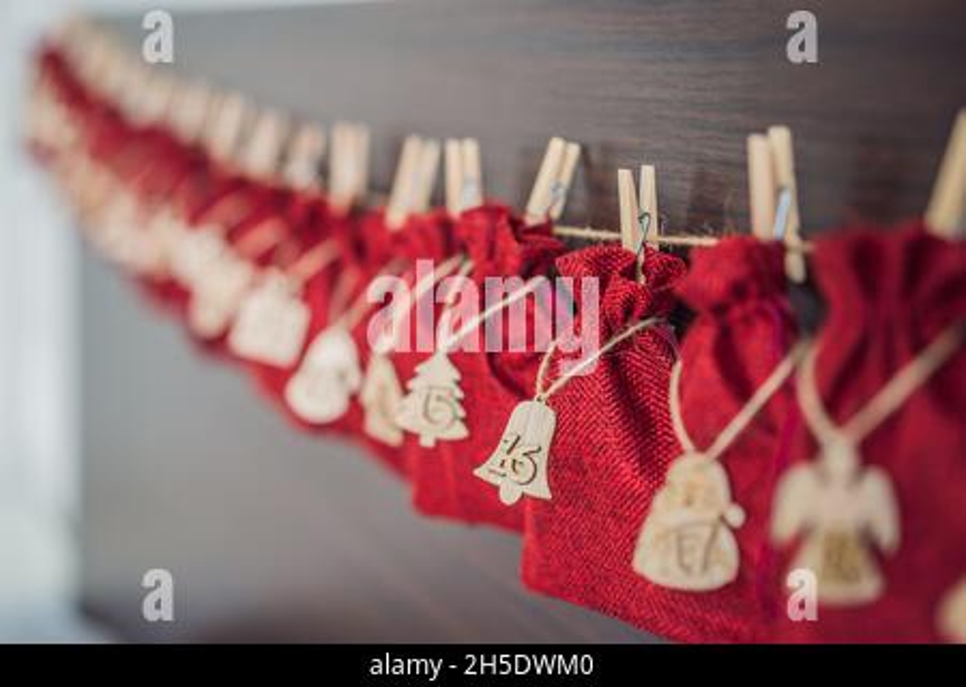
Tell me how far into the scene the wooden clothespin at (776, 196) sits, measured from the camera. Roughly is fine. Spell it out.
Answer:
twenty-two inches
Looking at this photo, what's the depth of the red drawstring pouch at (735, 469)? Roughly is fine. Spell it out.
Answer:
twenty-one inches
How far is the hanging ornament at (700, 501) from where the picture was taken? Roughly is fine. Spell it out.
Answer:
twenty-one inches
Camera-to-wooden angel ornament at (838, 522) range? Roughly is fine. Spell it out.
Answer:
nineteen inches
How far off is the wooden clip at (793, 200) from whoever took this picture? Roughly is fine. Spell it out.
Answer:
twenty-two inches
